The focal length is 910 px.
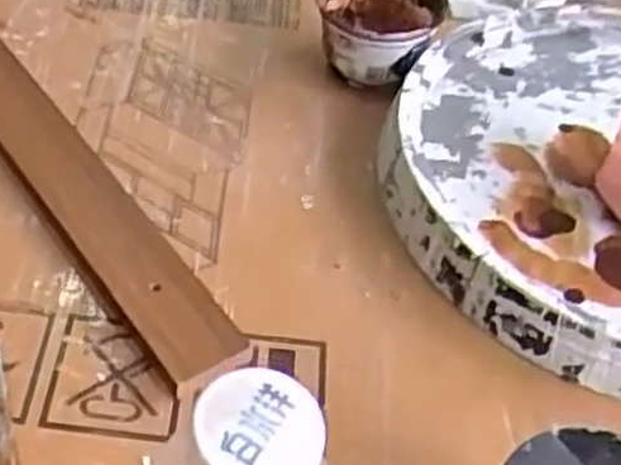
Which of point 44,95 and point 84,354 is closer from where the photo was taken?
point 84,354

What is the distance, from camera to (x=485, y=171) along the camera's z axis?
19.85 inches

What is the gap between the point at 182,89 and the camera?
55.2 centimetres

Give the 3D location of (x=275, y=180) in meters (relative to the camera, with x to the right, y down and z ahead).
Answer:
(-0.020, -0.030, 0.515)

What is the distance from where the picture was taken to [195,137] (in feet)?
1.720

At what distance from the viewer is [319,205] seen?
0.512 meters

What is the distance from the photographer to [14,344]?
42.7 centimetres

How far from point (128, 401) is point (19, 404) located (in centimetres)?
5.0

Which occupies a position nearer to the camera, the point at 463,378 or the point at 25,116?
the point at 463,378

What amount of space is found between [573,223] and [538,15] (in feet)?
0.546

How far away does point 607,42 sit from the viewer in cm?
58.5

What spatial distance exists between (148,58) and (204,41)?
40 mm

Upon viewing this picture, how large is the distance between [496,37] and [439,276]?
0.183 meters

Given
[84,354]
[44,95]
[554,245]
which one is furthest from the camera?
[44,95]

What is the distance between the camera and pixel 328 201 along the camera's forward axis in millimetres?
517

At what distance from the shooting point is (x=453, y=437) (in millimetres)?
417

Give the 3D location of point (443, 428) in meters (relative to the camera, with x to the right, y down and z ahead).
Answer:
(0.060, 0.089, 0.421)

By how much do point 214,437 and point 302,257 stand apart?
282 millimetres

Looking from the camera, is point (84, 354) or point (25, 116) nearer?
point (84, 354)

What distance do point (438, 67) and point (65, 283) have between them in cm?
25.5

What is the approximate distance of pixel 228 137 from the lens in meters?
0.524

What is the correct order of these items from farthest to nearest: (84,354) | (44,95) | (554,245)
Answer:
(44,95) > (554,245) > (84,354)

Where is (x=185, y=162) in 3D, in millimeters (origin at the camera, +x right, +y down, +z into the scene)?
(-71, -40, 512)
